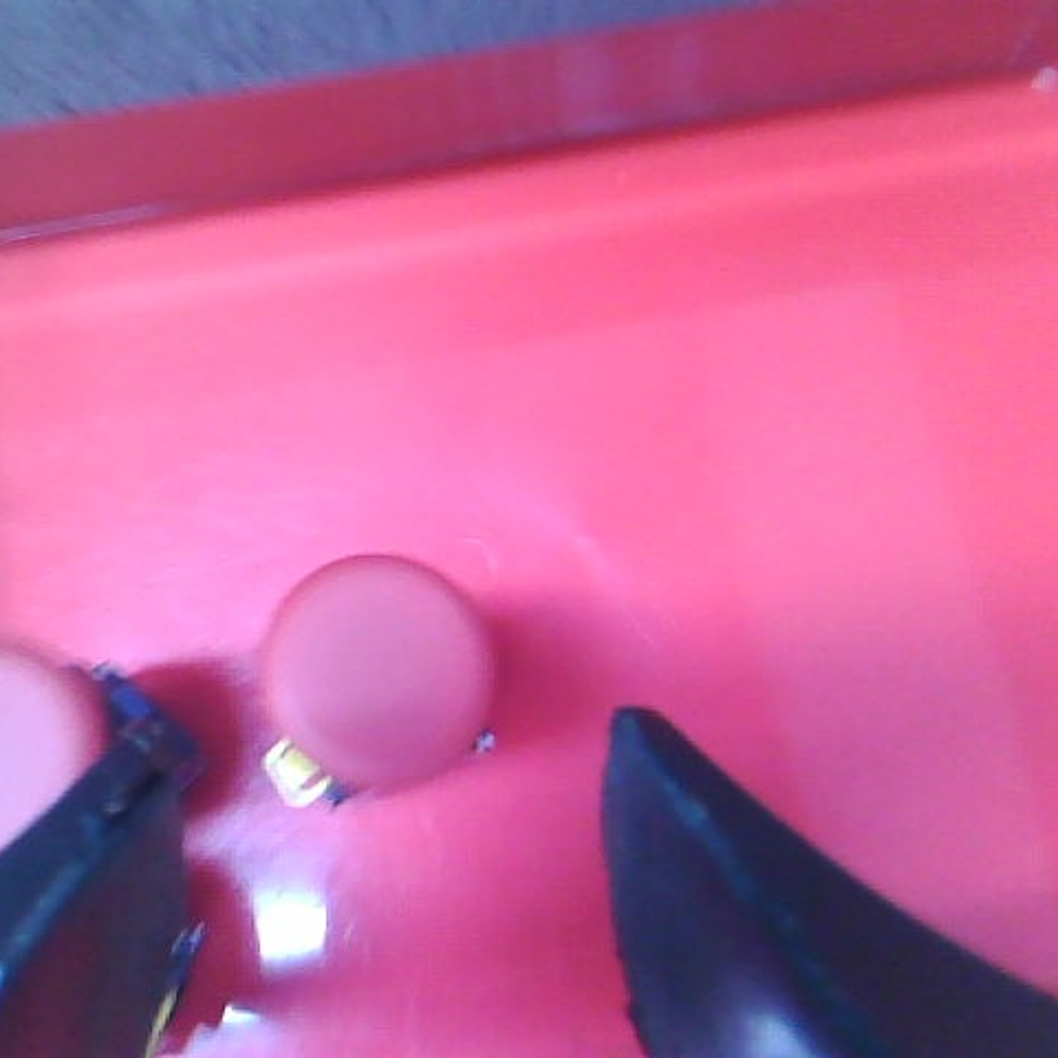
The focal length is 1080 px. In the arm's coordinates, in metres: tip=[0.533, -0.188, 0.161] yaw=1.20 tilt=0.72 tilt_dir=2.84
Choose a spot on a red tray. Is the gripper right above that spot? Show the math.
Red tray: pixel (728, 402)
Where the gripper would land: (451, 856)
Gap right in the picture ≈ 0.071 m
Gap up in the picture ≈ 0.102 m
Picture right, in the arm's axes = (cos(yaw), sin(yaw)) = (cos(1.20), sin(1.20)) = (0.362, 0.932)
Picture up, in the arm's axes = (-sin(yaw), cos(yaw)) = (-0.932, 0.362)
Move = gap right × picture right + gap up × picture up = 0.071 × (0.362, 0.932) + 0.102 × (-0.932, 0.362) = (-0.069, 0.103) m
New position = tip + move = (0.533, -0.188) + (-0.069, 0.103) = (0.464, -0.085) m
Length of the move = √((-0.069)² + 0.103²) = 0.124 m
Lined up (within 0.02 m)? 0.124 ≥ 0.02, so no
